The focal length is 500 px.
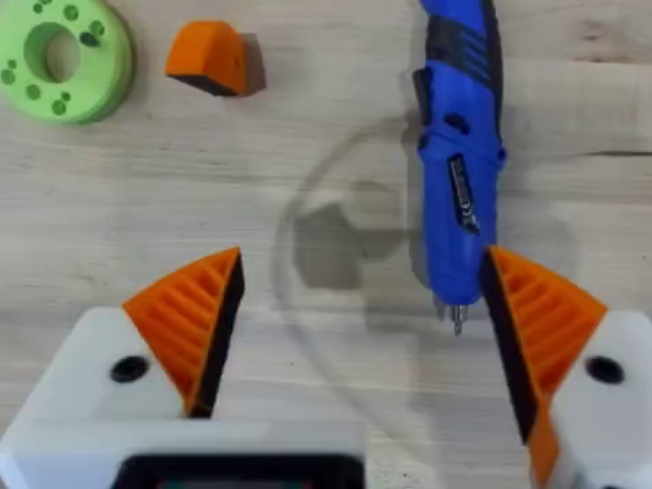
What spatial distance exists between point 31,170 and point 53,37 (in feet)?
0.306

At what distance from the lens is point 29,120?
1.180 feet

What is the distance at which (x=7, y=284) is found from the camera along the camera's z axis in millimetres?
382

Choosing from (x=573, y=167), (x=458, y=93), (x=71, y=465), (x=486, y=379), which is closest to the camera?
(x=71, y=465)

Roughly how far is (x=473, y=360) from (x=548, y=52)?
0.218m

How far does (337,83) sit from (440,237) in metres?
0.125

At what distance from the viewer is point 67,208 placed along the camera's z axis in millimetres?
367

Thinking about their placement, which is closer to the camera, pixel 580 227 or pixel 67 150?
pixel 580 227

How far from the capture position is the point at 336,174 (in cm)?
34.4

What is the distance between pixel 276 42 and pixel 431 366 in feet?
0.824

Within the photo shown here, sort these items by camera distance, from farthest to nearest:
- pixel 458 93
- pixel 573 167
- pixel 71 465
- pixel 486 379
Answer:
pixel 486 379
pixel 573 167
pixel 458 93
pixel 71 465

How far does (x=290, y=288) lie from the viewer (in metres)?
0.361

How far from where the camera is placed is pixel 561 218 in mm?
333

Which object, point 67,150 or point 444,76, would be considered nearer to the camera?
point 444,76

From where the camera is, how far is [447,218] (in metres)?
0.300

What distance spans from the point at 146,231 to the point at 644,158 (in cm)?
34.9

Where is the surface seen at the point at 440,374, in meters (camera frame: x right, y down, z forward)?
(0.084, 0.095, 0.361)

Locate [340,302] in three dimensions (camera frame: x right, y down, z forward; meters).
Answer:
(0.011, 0.042, 0.359)

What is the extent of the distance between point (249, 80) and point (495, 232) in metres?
0.192

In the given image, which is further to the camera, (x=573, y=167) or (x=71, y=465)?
(x=573, y=167)

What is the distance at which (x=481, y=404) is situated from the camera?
362 mm

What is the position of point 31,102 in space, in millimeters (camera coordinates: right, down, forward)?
(-192, -93, 336)

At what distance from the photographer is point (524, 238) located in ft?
1.109
